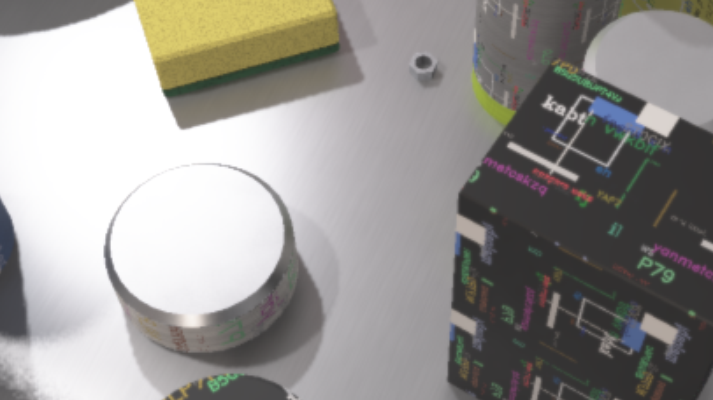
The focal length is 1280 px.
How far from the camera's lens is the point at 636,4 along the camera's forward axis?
25.44 inches

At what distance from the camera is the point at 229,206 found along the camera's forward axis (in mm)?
582

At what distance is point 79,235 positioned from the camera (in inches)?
24.31

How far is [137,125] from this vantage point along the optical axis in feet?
2.132

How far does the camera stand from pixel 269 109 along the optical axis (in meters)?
0.652
